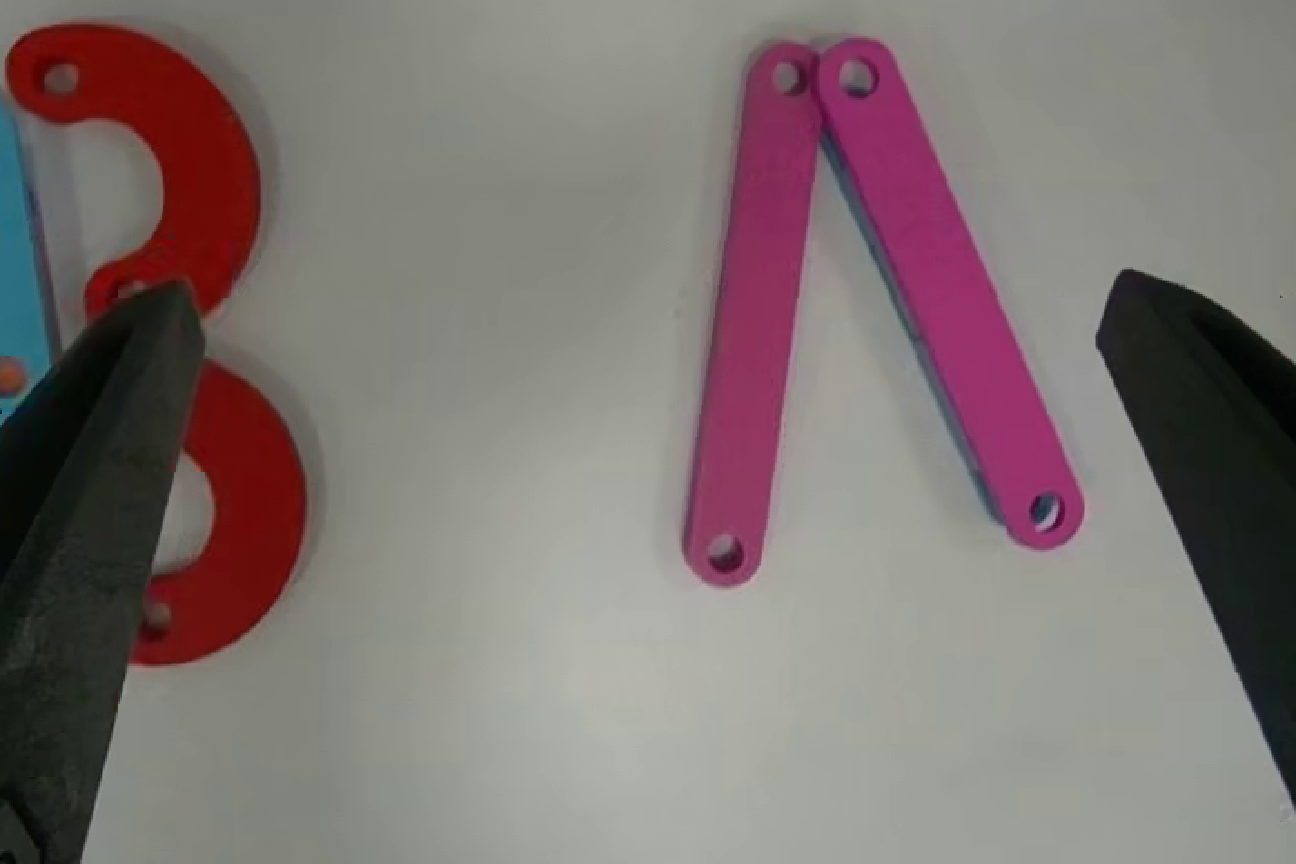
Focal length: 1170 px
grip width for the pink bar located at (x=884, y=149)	0.02 m
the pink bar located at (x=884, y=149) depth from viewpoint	0.28 m
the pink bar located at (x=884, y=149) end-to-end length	0.13 m
